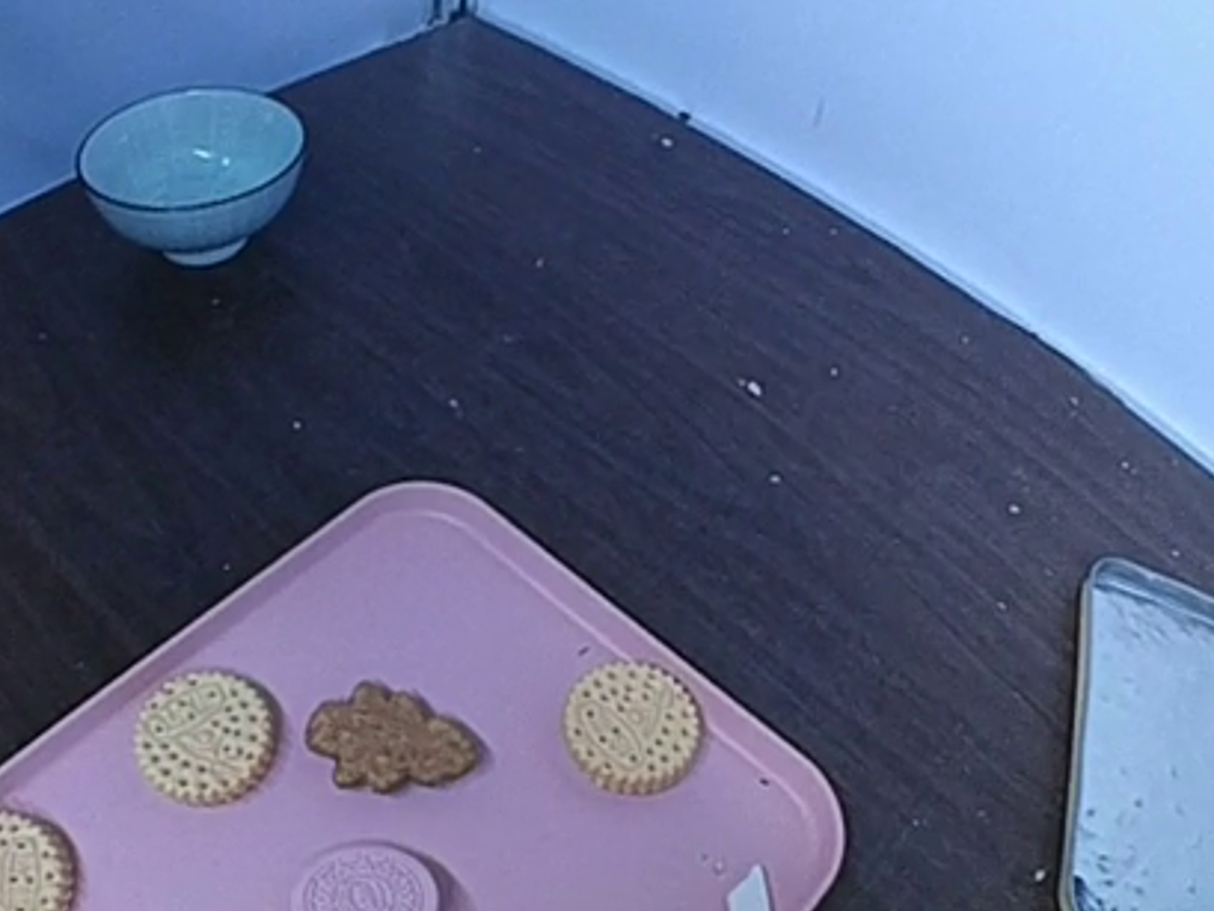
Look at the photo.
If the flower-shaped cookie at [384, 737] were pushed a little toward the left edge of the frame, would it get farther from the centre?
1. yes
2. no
1. yes

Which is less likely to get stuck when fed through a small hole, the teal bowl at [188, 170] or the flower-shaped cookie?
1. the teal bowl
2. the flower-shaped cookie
2. the flower-shaped cookie

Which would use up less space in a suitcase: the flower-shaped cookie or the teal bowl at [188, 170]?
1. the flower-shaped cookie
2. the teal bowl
1. the flower-shaped cookie

